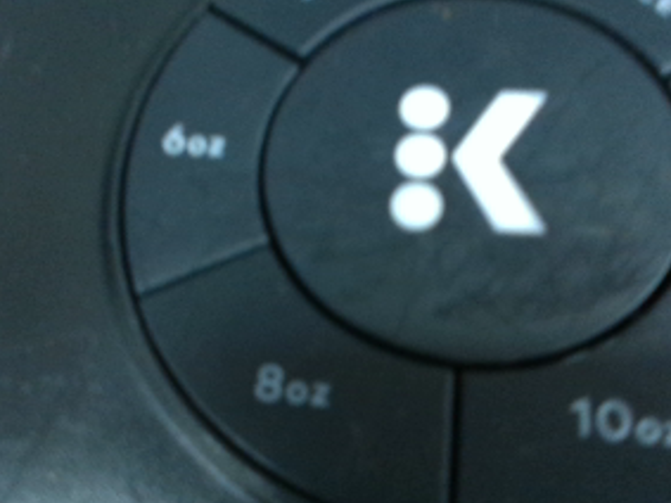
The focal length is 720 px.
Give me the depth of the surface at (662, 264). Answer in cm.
About 6.1 cm from the camera.
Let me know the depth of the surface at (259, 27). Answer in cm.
Around 7.6 cm.
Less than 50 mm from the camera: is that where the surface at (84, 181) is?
no
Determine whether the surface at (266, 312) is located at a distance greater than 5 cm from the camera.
yes
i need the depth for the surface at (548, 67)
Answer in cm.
Roughly 7.0 cm.
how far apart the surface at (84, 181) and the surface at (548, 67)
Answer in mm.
It's about 46 mm.
